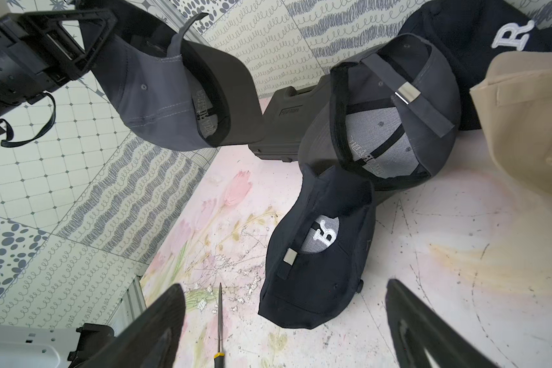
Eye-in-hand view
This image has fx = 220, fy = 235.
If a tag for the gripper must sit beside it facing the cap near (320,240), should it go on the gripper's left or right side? right
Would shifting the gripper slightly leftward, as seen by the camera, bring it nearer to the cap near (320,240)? no
